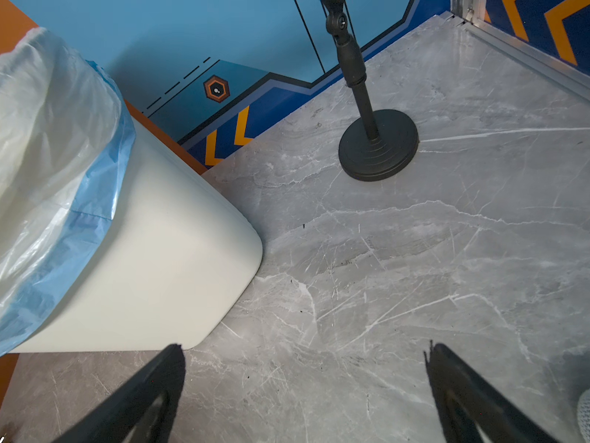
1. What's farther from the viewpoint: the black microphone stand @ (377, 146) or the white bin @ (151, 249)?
The black microphone stand is farther.
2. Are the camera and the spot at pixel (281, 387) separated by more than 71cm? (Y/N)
N
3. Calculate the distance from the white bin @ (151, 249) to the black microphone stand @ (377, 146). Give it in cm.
roughly 29.6cm
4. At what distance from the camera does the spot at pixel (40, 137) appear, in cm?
Depth: 14.7cm.
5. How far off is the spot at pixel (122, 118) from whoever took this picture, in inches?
About 8.2in.
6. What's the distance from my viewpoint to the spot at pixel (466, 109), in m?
Depth: 0.320m.
